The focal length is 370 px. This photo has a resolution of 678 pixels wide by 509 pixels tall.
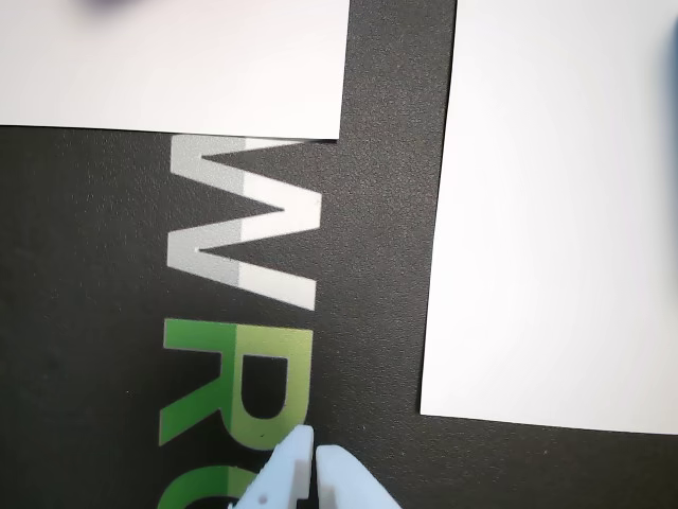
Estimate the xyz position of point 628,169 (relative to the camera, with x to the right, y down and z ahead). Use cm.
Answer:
(9.4, -3.2, 10.7)

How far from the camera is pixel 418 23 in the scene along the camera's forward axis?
10.7cm

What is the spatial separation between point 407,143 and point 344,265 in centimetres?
4.0

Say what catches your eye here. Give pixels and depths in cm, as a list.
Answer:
- green lettering (234, 371): 11.6 cm

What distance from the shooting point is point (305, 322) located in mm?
114

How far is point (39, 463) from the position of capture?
0.120 meters

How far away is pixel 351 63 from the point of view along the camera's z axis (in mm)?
108

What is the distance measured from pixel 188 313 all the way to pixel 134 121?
0.196ft

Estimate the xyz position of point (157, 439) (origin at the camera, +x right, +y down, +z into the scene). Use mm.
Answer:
(-49, 51, 118)

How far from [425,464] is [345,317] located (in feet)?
0.173

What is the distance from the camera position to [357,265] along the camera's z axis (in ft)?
0.367

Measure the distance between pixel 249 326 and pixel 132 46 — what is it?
91 millimetres

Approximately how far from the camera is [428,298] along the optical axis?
11.2cm

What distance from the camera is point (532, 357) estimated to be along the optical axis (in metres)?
0.112

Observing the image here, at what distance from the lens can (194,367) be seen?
11.6 cm
